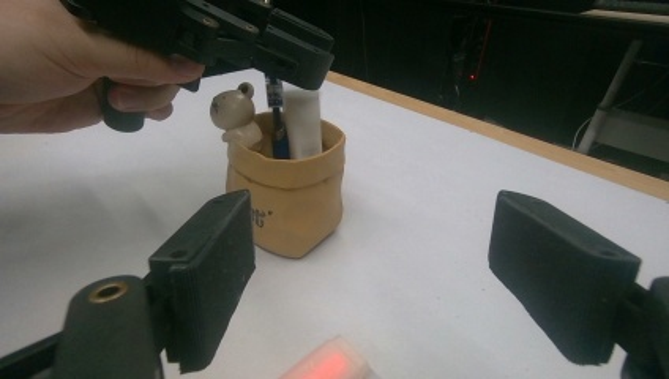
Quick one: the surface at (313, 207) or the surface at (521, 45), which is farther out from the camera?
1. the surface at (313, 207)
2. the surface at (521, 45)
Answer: 2. the surface at (521, 45)
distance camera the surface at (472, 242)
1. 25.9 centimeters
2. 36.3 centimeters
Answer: 1. 25.9 centimeters
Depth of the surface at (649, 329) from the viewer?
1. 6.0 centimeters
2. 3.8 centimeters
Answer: 1. 6.0 centimeters
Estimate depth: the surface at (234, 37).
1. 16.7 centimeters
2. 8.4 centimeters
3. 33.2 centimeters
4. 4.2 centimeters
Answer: 1. 16.7 centimeters
